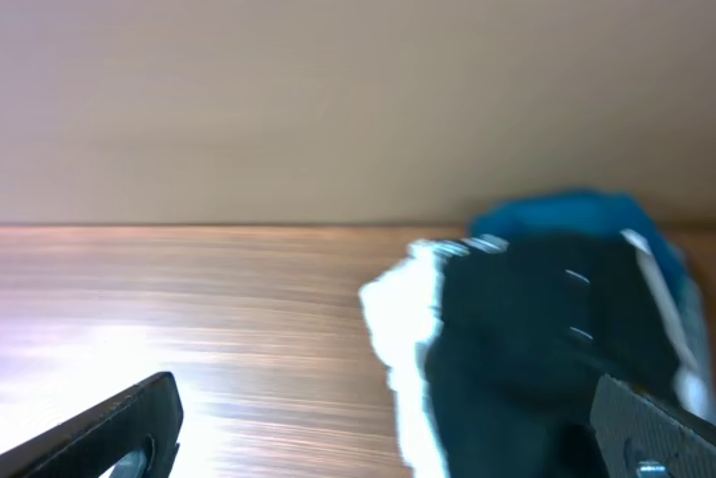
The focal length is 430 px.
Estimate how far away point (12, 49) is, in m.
0.339
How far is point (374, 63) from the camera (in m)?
0.326
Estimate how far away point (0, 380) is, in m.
0.464
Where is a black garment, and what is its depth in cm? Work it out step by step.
Position in the image: (552, 320)
Endpoints: (427, 358), (673, 353)
Apparent size = √((673 - 427)² + (358 - 353)²) = 246 px
Physical size ≈ 17.1 cm
Distance = focal length × physical size / apparent size = 430 × 17.1 / 246 = 29.9 cm
